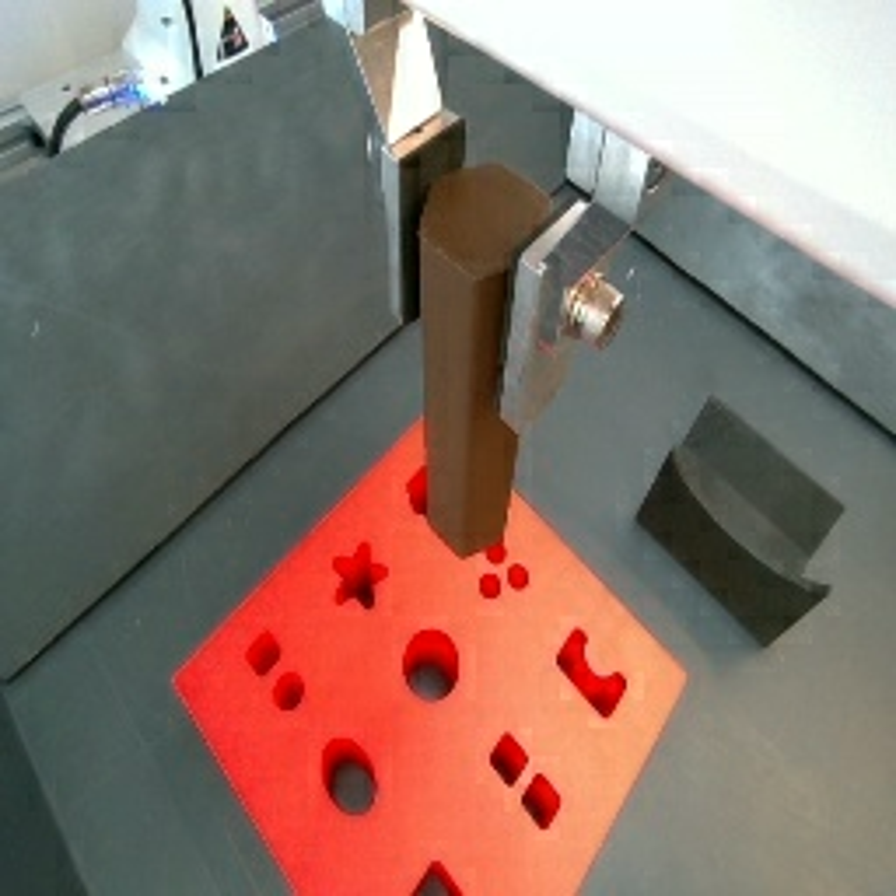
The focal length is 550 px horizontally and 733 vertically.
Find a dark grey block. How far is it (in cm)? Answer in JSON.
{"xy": [740, 509], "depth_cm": 45.6}
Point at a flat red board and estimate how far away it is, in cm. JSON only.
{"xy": [439, 666], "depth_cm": 38.8}
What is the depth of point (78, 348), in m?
0.379
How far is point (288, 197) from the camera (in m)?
0.453
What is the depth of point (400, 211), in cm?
13.7
